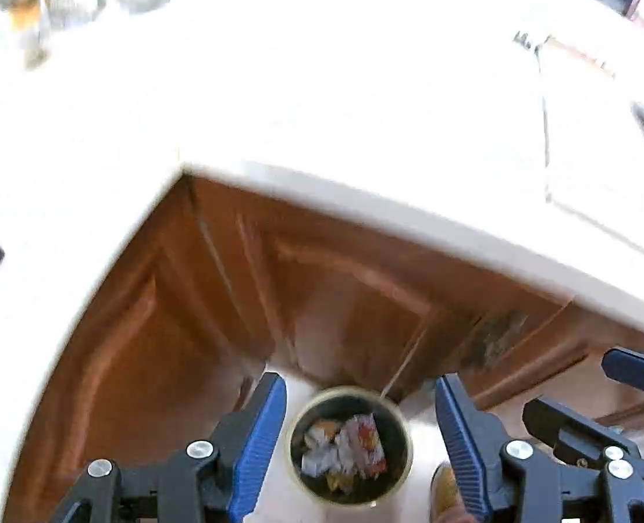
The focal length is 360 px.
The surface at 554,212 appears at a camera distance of 24.9 cm.
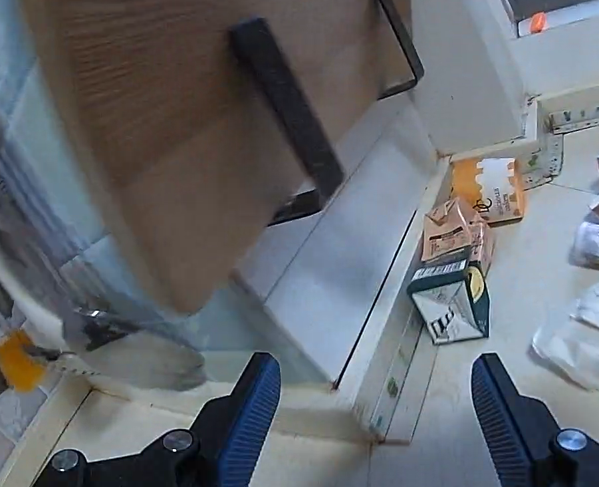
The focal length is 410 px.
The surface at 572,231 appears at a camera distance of 26.2 cm.
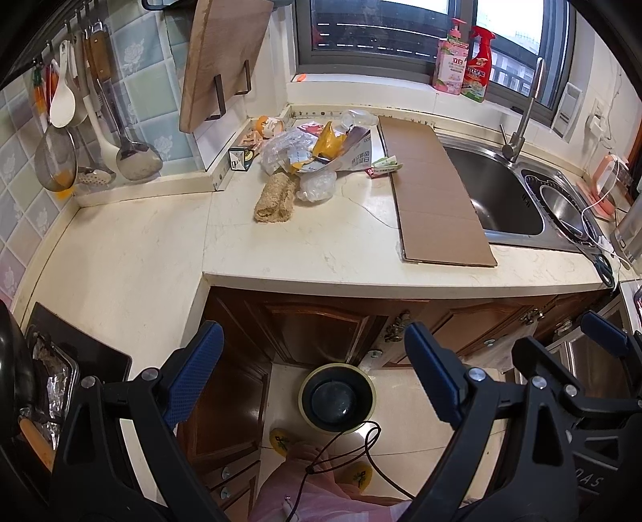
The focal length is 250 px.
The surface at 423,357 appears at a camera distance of 8.9 cm.
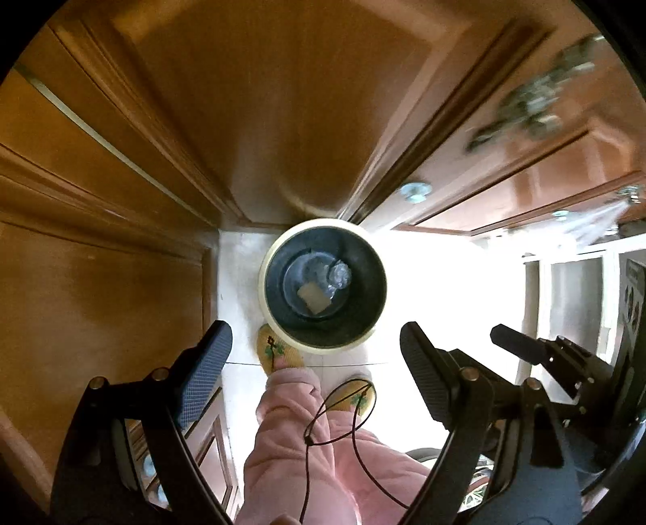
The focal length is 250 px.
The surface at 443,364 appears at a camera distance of 7.6 cm.
